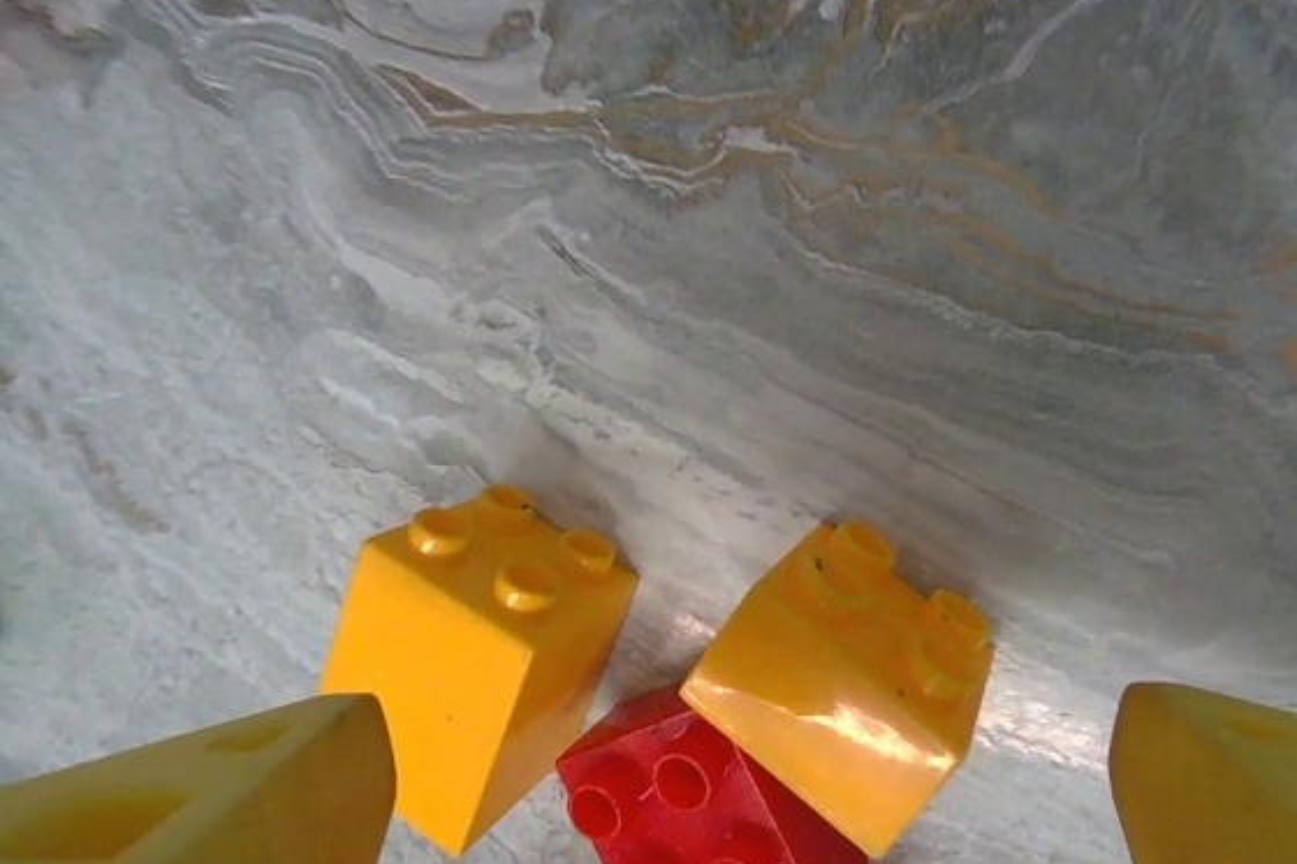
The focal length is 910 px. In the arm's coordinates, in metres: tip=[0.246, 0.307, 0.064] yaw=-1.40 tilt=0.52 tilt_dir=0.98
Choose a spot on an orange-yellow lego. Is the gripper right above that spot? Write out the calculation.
Orange-yellow lego: pixel (846, 679)
Where the gripper would land: (803, 679)
Error right in the image ≈ 0.005 m
Error up in the image ≈ 0.000 m
Image right, in the arm's axes = (cos(yaw), sin(yaw)) = (cos(-1.40), sin(-1.40)) = (0.170, -0.985)
Image up, in the arm's axes = (-sin(yaw), cos(yaw)) = (0.985, 0.170)
Move = error right × image right + error up × image up = 0.005 × (0.170, -0.985) + 0.000 × (0.985, 0.170) = (0.001, -0.005) m
Target = tip + move = (0.246, 0.307) + (0.001, -0.005) = (0.247, 0.302) m
Distance to move = √(0.001² + (-0.005)²) = 0.005 m
Lined up (within 0.02 m)? 0.005 < 0.02, so yes
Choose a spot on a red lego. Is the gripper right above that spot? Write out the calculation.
Red lego: pixel (712, 853)
Where the gripper would land: (803, 679)
Error right in the image ≈ -0.019 m
Error up in the image ≈ -0.034 m
Image right, in the arm's axes = (cos(yaw), sin(yaw)) = (cos(-1.40), sin(-1.40)) = (0.170, -0.985)
Image up, in the arm's axes = (-sin(yaw), cos(yaw)) = (0.985, 0.170)
Move = error right × image right + error up × image up = -0.019 × (0.170, -0.985) + (-0.034) × (0.985, 0.170) = (-0.037, 0.013) m
Target = tip + move = (0.246, 0.307) + (-0.037, 0.013) = (0.209, 0.320) m
Distance to move = √((-0.037)² + 0.013²) = 0.039 m
Lined up (within 0.02 m)? 0.039 ≥ 0.02, so no
